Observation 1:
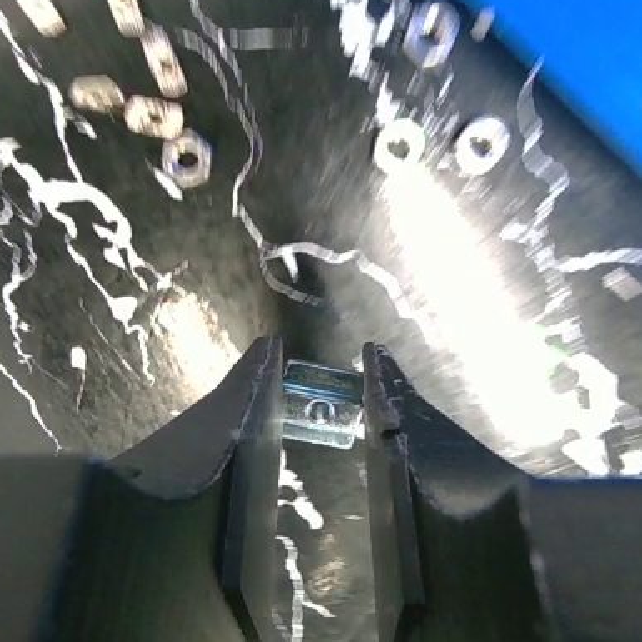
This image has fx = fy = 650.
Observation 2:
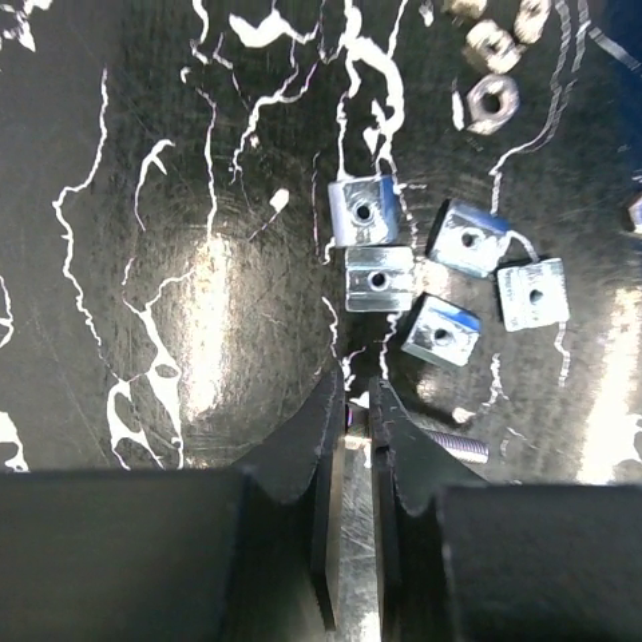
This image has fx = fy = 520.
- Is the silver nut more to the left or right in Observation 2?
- Right.
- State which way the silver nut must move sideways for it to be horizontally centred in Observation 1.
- Left.
